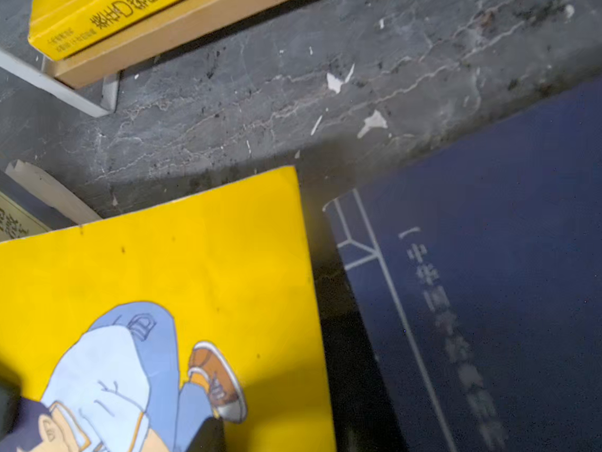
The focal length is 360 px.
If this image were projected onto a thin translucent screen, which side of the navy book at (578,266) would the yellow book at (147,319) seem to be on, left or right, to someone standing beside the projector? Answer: left
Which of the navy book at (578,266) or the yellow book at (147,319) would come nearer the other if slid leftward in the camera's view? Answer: the navy book
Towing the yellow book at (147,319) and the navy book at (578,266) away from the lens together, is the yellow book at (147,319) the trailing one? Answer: no
